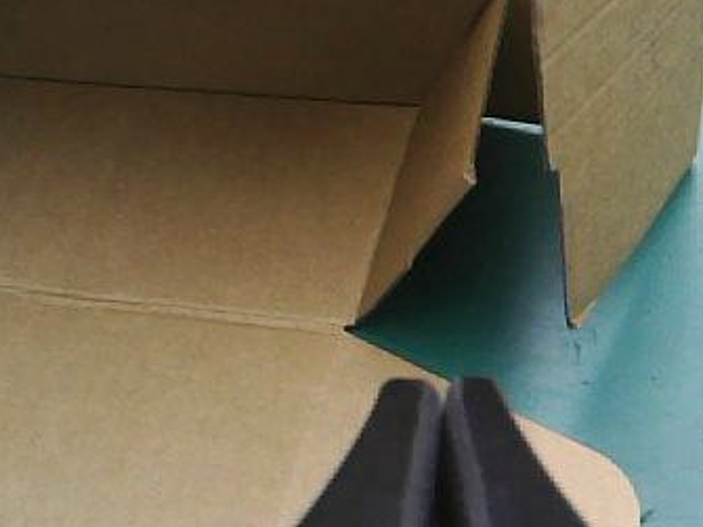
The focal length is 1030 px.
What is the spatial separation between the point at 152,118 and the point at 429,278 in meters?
0.14

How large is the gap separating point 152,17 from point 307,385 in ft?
0.51

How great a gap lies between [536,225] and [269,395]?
105mm

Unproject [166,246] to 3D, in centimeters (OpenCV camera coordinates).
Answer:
(-6.6, -0.6, 37.7)

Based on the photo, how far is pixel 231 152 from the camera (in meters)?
0.40

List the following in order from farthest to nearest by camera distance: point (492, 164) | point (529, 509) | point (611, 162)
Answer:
point (492, 164), point (611, 162), point (529, 509)

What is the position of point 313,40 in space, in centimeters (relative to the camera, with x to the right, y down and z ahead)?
(-1.4, -8.2, 37.8)

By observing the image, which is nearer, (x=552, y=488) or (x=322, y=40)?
(x=552, y=488)

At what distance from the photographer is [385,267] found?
0.33 meters

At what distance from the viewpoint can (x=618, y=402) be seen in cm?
30.7

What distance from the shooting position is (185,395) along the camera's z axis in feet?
1.11

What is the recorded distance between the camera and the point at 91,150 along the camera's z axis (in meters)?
0.41

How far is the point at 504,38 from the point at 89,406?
183 millimetres

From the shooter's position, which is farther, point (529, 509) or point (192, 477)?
point (192, 477)

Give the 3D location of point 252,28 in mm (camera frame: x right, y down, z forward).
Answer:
(-37, -87, 382)

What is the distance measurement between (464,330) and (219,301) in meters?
0.09

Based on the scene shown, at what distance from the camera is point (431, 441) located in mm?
103

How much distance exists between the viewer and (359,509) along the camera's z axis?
0.09 metres

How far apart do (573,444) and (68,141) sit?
23.3 cm

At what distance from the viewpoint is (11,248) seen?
1.281 ft

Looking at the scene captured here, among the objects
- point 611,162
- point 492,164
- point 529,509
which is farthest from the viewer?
point 492,164

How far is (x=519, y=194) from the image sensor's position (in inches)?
14.19
